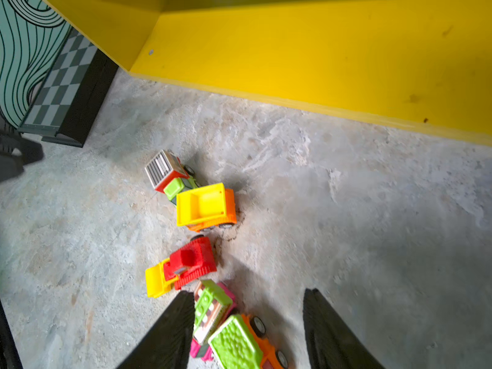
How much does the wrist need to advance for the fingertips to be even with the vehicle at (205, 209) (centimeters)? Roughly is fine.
8 cm
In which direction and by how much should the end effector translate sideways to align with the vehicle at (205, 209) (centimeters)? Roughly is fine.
3 cm left
